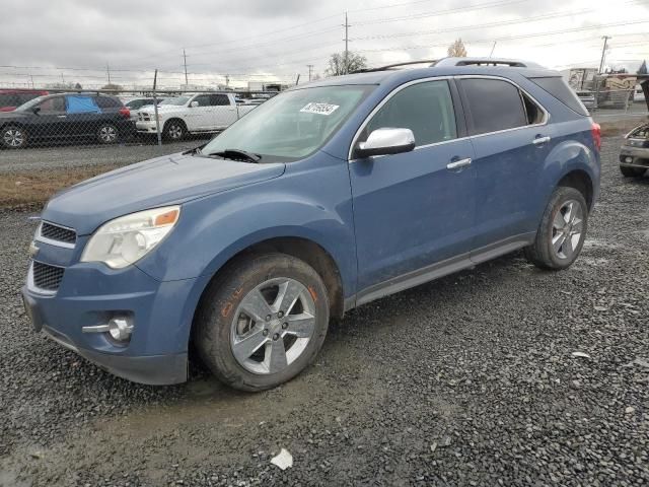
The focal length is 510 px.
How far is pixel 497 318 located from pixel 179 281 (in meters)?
2.40

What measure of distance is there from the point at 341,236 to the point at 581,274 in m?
2.76

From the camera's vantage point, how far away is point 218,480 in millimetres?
2203

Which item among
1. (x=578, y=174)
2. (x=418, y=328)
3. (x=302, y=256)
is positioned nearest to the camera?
(x=302, y=256)

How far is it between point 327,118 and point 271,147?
0.42 m

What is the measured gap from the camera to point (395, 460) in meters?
2.29

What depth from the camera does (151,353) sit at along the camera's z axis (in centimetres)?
247

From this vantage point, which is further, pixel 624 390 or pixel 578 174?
pixel 578 174

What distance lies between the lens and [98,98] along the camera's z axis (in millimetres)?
15109

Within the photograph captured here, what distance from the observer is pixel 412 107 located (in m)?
3.49

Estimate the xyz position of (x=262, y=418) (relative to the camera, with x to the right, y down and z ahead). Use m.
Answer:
(-0.32, 0.91, 2.63)

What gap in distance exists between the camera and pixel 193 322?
2.64m

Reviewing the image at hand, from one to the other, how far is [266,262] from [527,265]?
314 centimetres

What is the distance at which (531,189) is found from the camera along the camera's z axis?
4.09 meters

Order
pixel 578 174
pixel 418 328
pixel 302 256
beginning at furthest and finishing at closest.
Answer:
pixel 578 174 > pixel 418 328 > pixel 302 256

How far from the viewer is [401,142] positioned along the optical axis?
302 centimetres

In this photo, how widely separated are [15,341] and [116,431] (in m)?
1.45

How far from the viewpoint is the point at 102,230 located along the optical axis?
2.49m

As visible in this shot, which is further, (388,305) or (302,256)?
(388,305)

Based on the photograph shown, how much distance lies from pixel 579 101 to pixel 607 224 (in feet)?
7.81

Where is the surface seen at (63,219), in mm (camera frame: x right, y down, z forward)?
(-1381, -126, 2674)

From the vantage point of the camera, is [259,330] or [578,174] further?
[578,174]

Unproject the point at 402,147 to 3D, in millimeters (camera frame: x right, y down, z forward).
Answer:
(466, -576, 3039)
